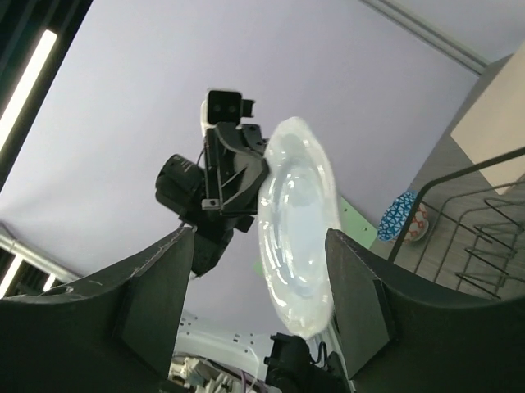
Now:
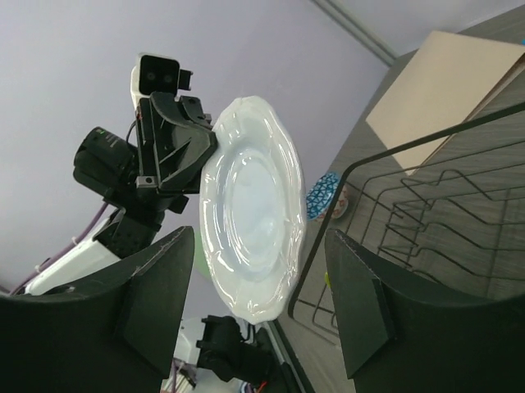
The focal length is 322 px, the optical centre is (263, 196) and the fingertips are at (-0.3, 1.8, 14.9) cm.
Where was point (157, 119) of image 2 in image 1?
[221, 146]
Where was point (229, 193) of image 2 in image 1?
[282, 214]
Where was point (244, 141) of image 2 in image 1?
[291, 163]
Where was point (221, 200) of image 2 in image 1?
[276, 220]
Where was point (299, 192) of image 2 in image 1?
[336, 209]
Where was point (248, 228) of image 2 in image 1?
[300, 246]
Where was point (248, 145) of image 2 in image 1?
[294, 167]
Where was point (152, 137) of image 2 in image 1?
[216, 163]
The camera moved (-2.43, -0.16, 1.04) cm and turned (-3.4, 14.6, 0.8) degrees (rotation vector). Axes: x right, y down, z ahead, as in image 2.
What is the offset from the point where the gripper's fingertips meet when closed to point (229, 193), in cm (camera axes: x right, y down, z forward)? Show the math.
Match in image 1: (282, 214)
Lens distortion: small
Without the rotation = (282, 214) rotated by (3.4, -14.6, -0.8) degrees = (199, 195)
Parallax in x = 199 − 229 = -30 px
Pixels from centre = 199 − 263 = -64 px
Depth = (focal length × move right − pixels from centre × move ahead) / parallax = (322 × (-2.43) − (-64) × 1.04) / (-30) = (-782.46 − (-66.56)) / (-30) = -715.9 / (-30) = 23.9 cm
Right of the camera = (x − centre x) × depth / focal length = (229 − 263) × 23.9 / 322 = -2.5 cm
Down from the camera = (y − centre y) × depth / focal length = (193 − 196) × 23.9 / 322 = -0.2 cm
From the fingertips = (right, down, depth) − fingertips = (-2.5, -0.2, 23.9) − (-0.3, 1.8, 14.9) = (-2.2, -2.0, 9.0) cm
If I closed now, would that point be between the fingertips? no
